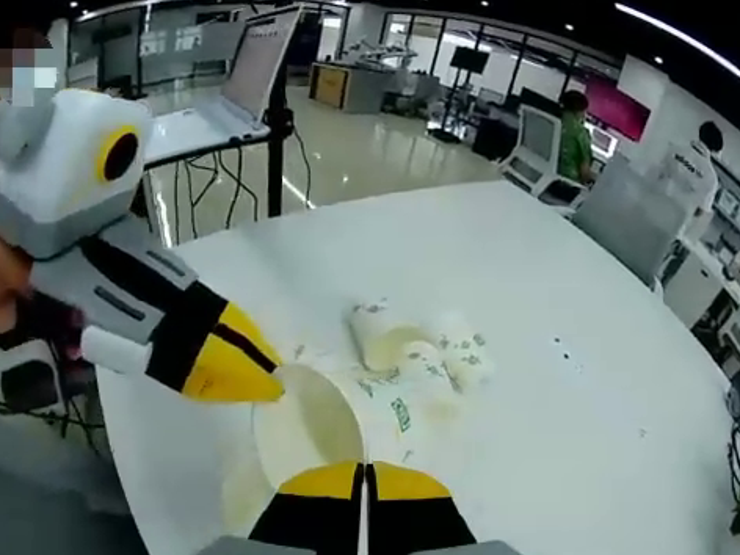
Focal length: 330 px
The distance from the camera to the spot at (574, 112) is 167.9 centimeters.
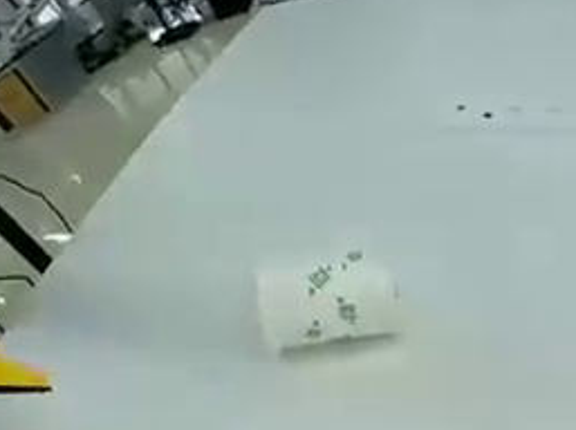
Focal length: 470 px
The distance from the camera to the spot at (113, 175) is 255.8 centimeters.
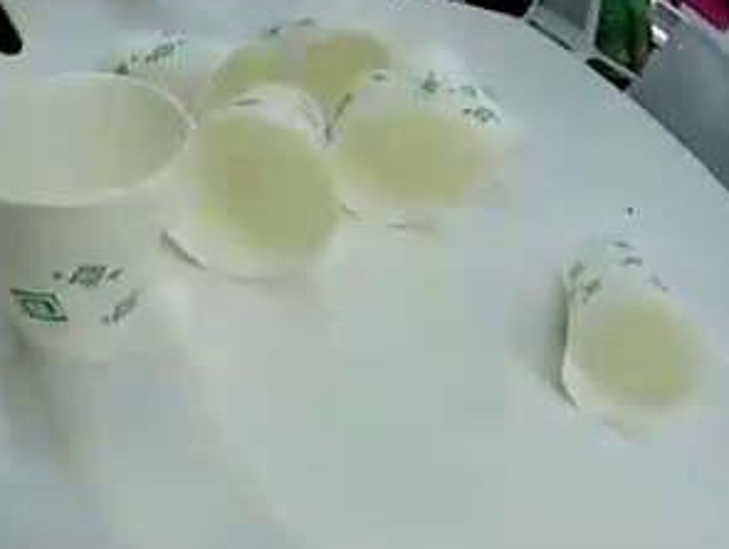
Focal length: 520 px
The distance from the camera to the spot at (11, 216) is 10.5 centimeters.
